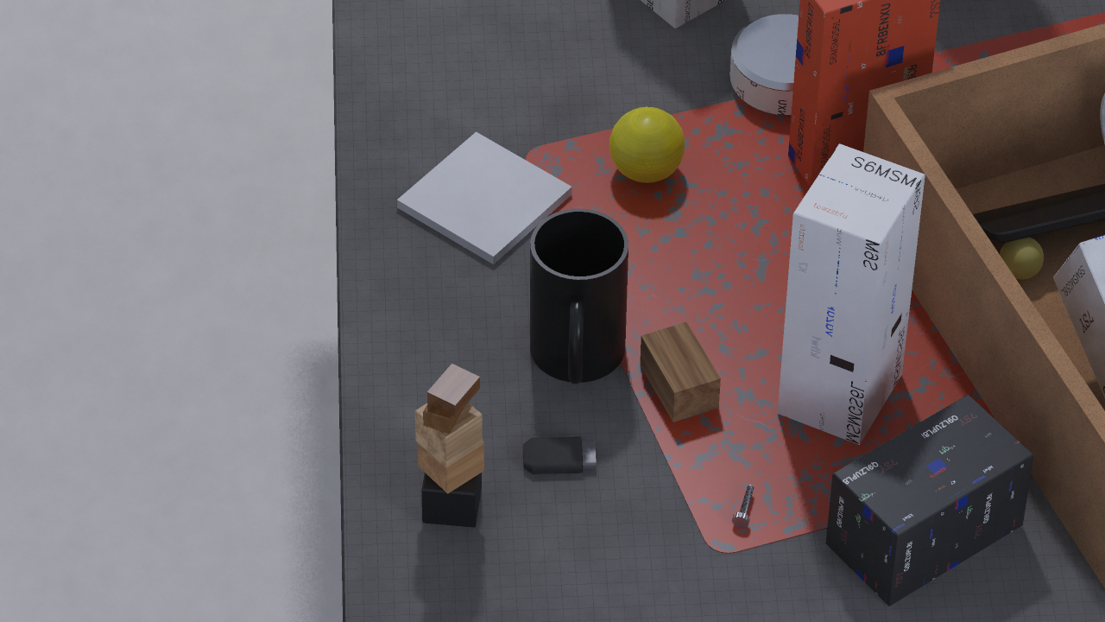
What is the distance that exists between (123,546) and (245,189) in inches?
19.29

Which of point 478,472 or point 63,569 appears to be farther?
point 63,569

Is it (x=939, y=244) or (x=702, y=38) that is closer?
(x=939, y=244)

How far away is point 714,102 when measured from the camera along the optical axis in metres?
2.824

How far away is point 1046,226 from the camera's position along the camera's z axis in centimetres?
267.4

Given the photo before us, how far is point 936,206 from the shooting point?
2.600m

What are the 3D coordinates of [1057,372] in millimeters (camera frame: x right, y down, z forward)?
(341, 42, 2476)

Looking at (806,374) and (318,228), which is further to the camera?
(318,228)

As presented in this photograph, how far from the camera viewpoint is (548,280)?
256.0 cm

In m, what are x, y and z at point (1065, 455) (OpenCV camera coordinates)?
(0.350, 0.099, 2.503)

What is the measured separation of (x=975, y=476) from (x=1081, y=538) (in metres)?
0.102

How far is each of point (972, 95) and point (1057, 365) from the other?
28.7cm

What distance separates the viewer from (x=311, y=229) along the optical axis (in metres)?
3.821

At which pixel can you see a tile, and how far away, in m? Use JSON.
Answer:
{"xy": [484, 197], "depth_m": 2.740}

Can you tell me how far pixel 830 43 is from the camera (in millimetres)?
2655

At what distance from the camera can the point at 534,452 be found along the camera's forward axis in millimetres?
2571

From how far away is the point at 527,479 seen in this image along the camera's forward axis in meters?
2.566

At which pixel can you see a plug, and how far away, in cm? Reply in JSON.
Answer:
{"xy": [558, 455], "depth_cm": 256.9}

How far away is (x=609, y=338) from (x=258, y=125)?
1384mm
